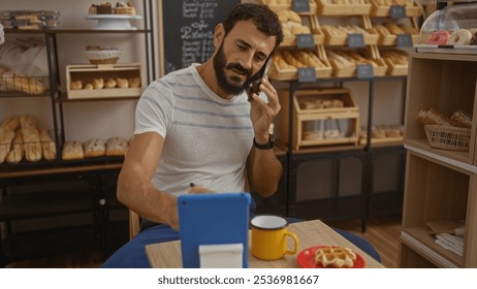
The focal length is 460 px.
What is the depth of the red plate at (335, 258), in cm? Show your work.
Edges: (296, 259), (364, 259)
Actual size ≈ 13.6 cm
Apparent size = 364 − 296 = 68 px
Distance = focal length × actual size ÷ apparent size = 460 × 13.6 ÷ 68 = 92.0 cm
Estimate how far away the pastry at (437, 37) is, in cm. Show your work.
Edges: (429, 37), (449, 37)
Actual size ≈ 6.6 cm
Apparent size = 449 − 429 = 20 px
Distance = focal length × actual size ÷ apparent size = 460 × 6.6 ÷ 20 = 151.8 cm
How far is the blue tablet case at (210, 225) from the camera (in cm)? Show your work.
Edges: (204, 193), (204, 267)
Actual size ≈ 11.3 cm
Apparent size = 267 − 193 = 74 px
Distance = focal length × actual size ÷ apparent size = 460 × 11.3 ÷ 74 = 70.2 cm
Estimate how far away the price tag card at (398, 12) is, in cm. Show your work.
Edges: (389, 11), (405, 11)
Actual size ≈ 9.5 cm
Apparent size = 405 − 389 = 16 px
Distance = focal length × actual size ÷ apparent size = 460 × 9.5 ÷ 16 = 273.1 cm
